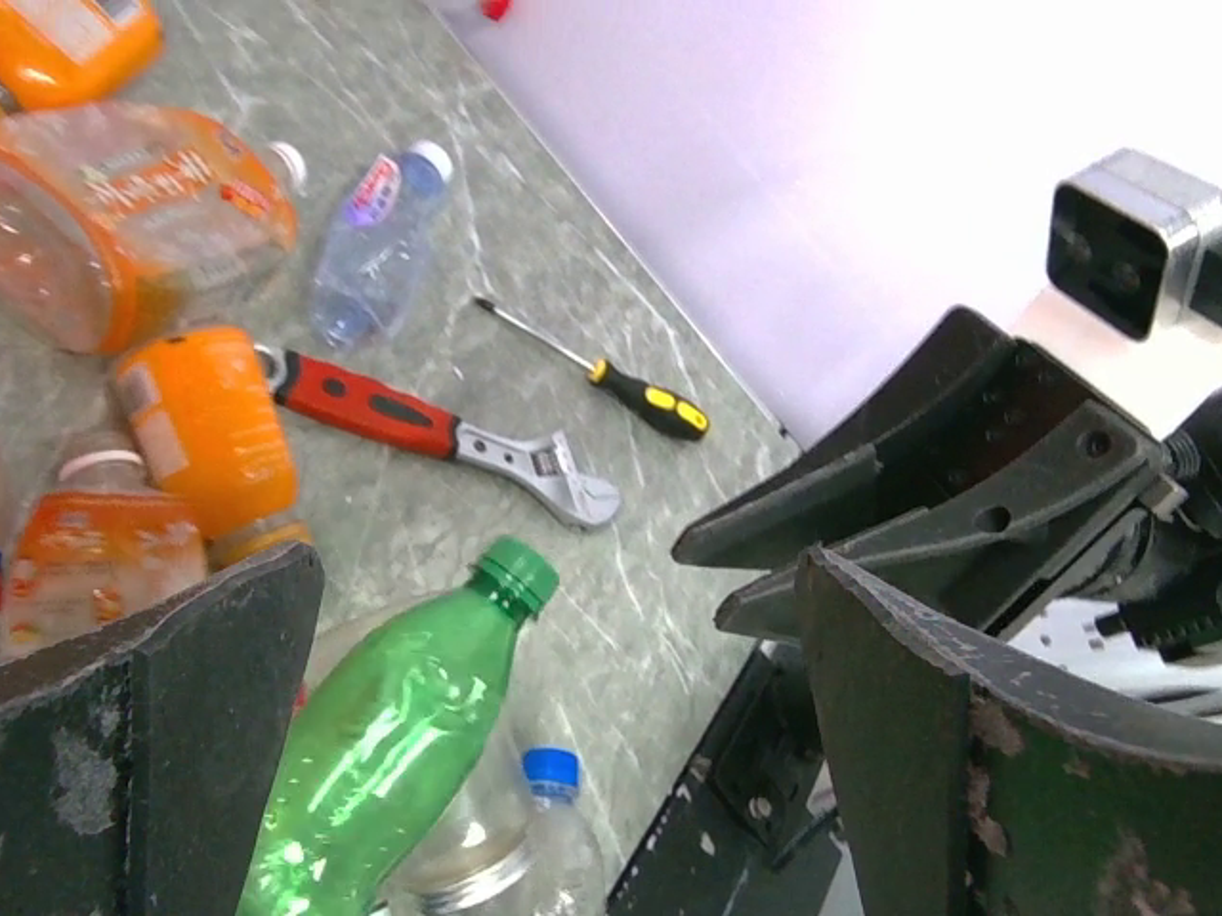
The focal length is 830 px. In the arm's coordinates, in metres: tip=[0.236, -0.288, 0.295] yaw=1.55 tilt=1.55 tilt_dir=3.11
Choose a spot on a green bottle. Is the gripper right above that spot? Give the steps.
Green bottle: pixel (390, 729)
Where the gripper would land: (175, 847)
Offset right in the picture ≈ 0.030 m
Offset up in the picture ≈ 0.016 m
Picture right, in the arm's axes = (cos(yaw), sin(yaw)) = (cos(1.55), sin(1.55)) = (0.021, 1.000)
Picture up, in the arm's axes = (-sin(yaw), cos(yaw)) = (-1.000, 0.021)
Move = offset right × picture right + offset up × picture up = 0.030 × (0.021, 1.000) + 0.016 × (-1.000, 0.021) = (-0.015, 0.030) m
New position = tip + move = (0.236, -0.288) + (-0.015, 0.030) = (0.221, -0.258) m
Length of the move = √((-0.015)² + 0.030²) = 0.034 m
Lined up (within 0.02 m)? 0.034 ≥ 0.02, so no
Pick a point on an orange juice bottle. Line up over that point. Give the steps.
Orange juice bottle: pixel (115, 208)
Where the gripper would land: (175, 847)
Offset right in the picture ≈ -0.121 m
Offset up in the picture ≈ 0.258 m
Picture right, in the arm's axes = (cos(yaw), sin(yaw)) = (cos(1.55), sin(1.55)) = (0.021, 1.000)
Picture up, in the arm's axes = (-sin(yaw), cos(yaw)) = (-1.000, 0.021)
Move = offset right × picture right + offset up × picture up = -0.121 × (0.021, 1.000) + 0.258 × (-1.000, 0.021) = (-0.261, -0.116) m
New position = tip + move = (0.236, -0.288) + (-0.261, -0.116) = (-0.025, -0.404) m
Length of the move = √((-0.261)² + (-0.116)²) = 0.286 m
Already lined up (within 0.02 m)? 0.286 ≥ 0.02, so no
